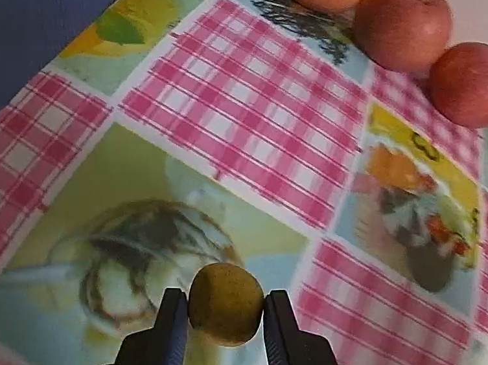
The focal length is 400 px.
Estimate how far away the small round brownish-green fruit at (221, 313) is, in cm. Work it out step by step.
Real size ≈ 2.4 cm
Edge pixels: (212, 340), (239, 266)
Apparent size = √((239 − 212)² + (340 − 266)²) = 79 px
Distance from the camera = focal length × real size / apparent size = 400 × 2.4 / 79 = 12.2 cm
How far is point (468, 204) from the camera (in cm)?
24.9
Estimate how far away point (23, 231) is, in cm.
15.3
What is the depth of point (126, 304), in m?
0.156
